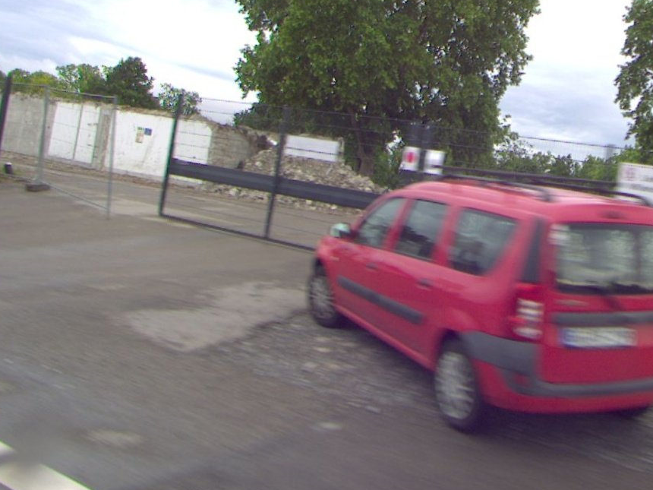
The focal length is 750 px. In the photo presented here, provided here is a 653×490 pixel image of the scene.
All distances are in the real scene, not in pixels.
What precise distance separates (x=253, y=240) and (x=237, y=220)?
86.6 inches

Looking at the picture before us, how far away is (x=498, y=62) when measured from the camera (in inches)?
2222

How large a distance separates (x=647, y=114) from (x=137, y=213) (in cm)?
3089

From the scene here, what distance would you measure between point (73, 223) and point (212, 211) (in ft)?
10.4

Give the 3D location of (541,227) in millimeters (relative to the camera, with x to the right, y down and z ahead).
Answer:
(1309, -98, 4441)

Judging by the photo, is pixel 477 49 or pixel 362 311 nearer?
pixel 362 311

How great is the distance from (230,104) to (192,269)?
386 cm

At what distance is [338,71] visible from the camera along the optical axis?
2021 inches

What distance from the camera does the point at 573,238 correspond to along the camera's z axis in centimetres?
451

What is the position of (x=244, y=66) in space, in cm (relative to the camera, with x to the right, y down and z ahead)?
(-557, -1204, 5371)

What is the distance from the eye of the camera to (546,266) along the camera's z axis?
4453mm

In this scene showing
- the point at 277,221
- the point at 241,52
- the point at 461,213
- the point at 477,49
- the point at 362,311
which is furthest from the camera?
the point at 477,49

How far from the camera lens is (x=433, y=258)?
6455 mm

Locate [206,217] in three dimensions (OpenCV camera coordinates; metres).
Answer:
(-2.14, -0.50, 14.40)

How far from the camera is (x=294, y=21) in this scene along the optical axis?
157ft

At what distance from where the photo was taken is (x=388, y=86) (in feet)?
173

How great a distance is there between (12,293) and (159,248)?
3119mm

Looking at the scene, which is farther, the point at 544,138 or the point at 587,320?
the point at 544,138

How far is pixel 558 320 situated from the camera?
14.7 feet

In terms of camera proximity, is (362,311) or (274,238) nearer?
(362,311)

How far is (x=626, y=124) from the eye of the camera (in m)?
38.2

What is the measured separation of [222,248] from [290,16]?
39337mm

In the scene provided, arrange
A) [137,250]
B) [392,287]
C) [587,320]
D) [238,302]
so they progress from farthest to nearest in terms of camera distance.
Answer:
1. [137,250]
2. [238,302]
3. [392,287]
4. [587,320]
